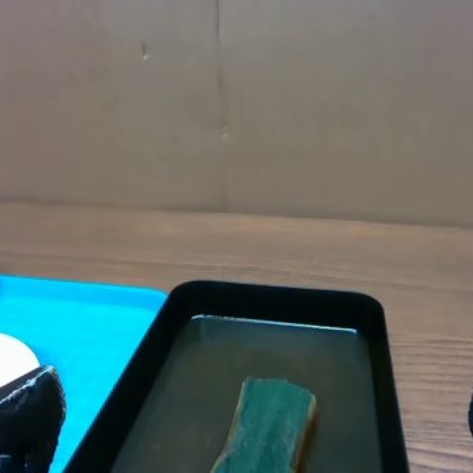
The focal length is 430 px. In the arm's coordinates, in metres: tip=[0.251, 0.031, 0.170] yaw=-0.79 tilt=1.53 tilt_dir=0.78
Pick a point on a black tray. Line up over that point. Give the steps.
Black tray: pixel (234, 330)
Where the gripper would land: below the picture
Offset right in the picture ≈ -0.029 m
Offset up in the picture ≈ 0.245 m
Picture right, in the arm's axes = (cos(yaw), sin(yaw)) = (cos(-0.79), sin(-0.79)) = (0.704, -0.710)
Picture up, in the arm's axes = (-sin(yaw), cos(yaw)) = (0.710, 0.704)
Move = offset right · picture right + offset up · picture up = -0.029 · (0.704, -0.710) + 0.245 · (0.710, 0.704) = (0.154, 0.193) m
Target = tip + move = (0.251, 0.031) + (0.154, 0.193) = (0.405, 0.224) m
Distance to move = √(0.154² + 0.193²) = 0.247 m
Already lined up (within 0.02 m)? 0.247 ≥ 0.02, so no
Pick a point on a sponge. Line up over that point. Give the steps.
Sponge: pixel (275, 409)
Where the gripper would land: below the picture
Offset right in the picture ≈ 0.006 m
Offset up in the picture ≈ 0.130 m
Picture right, in the arm's axes = (cos(yaw), sin(yaw)) = (cos(-0.79), sin(-0.79)) = (0.704, -0.710)
Picture up, in the arm's axes = (-sin(yaw), cos(yaw)) = (0.710, 0.704)
Move = offset right · picture right + offset up · picture up = 0.006 · (0.704, -0.710) + 0.130 · (0.710, 0.704) = (0.097, 0.087) m
Target = tip + move = (0.251, 0.031) + (0.097, 0.087) = (0.348, 0.118) m
Distance to move = √(0.097² + 0.087²) = 0.130 m
Already lined up (within 0.02 m)? 0.130 ≥ 0.02, so no
